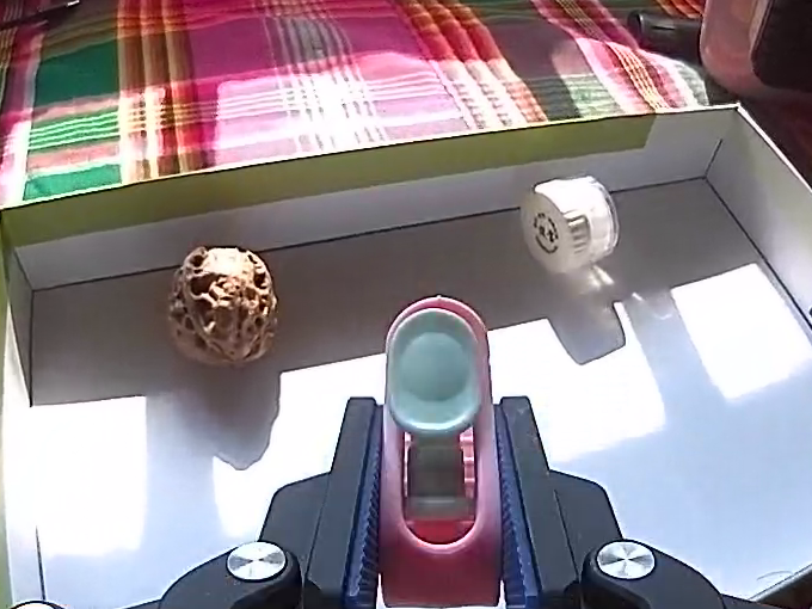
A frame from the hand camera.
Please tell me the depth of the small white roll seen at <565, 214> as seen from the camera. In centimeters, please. About 21 centimeters.
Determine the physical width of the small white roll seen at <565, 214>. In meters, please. About 0.03 meters.
